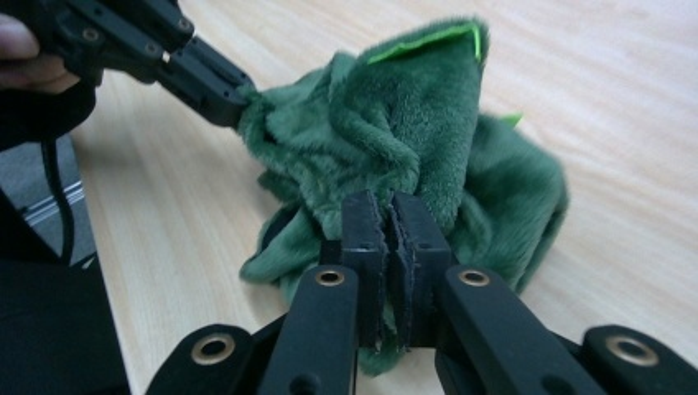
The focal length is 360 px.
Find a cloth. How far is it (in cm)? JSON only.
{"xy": [376, 127], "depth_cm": 13.9}
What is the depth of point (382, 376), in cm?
14.8
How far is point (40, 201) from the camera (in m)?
1.108
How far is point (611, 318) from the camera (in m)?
0.148
